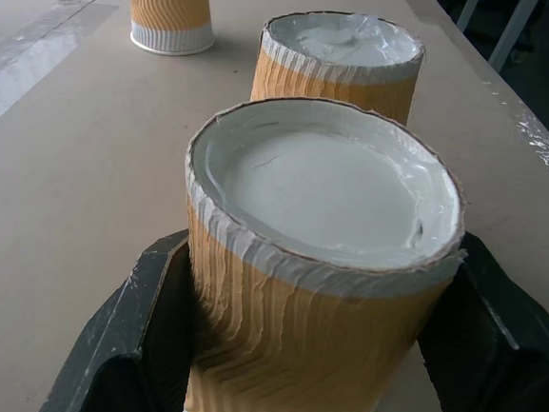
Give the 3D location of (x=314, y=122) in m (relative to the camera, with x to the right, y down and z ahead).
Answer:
(0.010, -0.020, 0.090)

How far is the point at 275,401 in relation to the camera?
0.230 feet

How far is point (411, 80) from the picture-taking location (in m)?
0.118

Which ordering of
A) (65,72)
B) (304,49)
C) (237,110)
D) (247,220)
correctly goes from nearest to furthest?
(247,220), (237,110), (304,49), (65,72)

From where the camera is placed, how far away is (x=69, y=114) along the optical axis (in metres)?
0.223

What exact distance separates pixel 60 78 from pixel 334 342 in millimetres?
275

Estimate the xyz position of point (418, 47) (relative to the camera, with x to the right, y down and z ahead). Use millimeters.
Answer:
(46, -51, 120)

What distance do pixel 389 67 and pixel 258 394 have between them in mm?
94

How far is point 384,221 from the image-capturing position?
0.229 feet

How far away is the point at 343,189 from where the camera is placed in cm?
7.5

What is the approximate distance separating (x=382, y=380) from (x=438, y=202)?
0.037 metres

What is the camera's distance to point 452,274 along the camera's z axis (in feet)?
0.222

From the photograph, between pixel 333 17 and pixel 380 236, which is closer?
pixel 380 236

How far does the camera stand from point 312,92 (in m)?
0.113

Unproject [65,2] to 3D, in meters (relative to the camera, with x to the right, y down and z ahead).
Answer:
(-0.208, -0.203, 0.366)

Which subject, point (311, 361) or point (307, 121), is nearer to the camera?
point (311, 361)

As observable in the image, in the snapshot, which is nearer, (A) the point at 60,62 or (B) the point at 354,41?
(B) the point at 354,41

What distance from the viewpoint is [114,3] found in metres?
0.372

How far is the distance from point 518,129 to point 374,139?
232mm

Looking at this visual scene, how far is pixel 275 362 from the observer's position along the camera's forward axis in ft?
0.212

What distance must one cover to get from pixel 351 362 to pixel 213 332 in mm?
26

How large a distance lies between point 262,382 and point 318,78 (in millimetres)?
83

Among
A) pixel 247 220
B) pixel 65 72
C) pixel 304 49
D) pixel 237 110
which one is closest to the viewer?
pixel 247 220
